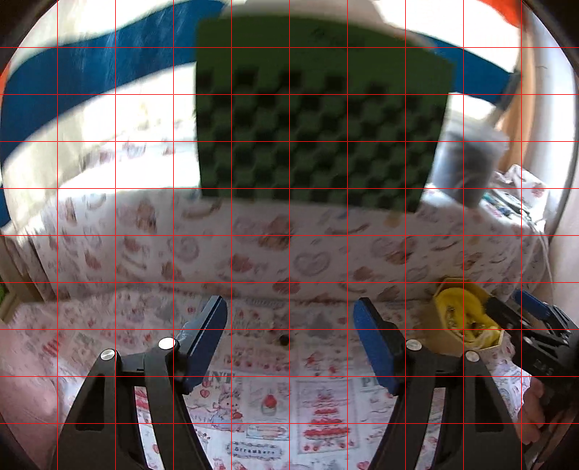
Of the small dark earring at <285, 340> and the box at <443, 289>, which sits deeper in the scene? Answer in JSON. {"estimate": "box"}
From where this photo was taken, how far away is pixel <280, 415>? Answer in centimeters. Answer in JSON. {"estimate_cm": 14.6}
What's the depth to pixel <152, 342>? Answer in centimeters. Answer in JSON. {"estimate_cm": 18.6}
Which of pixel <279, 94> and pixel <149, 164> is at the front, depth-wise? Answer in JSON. {"estimate": "pixel <279, 94>"}
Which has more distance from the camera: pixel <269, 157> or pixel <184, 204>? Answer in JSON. {"estimate": "pixel <184, 204>"}
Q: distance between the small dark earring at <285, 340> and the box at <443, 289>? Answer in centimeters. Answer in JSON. {"estimate_cm": 21.9}
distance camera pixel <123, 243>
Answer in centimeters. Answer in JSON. {"estimate_cm": 20.1}
